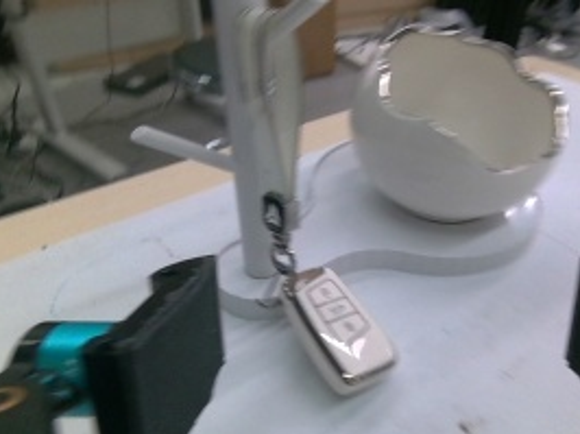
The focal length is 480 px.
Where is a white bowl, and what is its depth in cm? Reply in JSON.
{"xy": [458, 123], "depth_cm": 34.2}
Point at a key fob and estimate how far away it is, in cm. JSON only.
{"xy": [343, 341], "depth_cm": 22.6}
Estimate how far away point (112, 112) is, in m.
1.858
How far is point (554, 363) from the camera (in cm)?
25.0
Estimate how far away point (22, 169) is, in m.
1.506
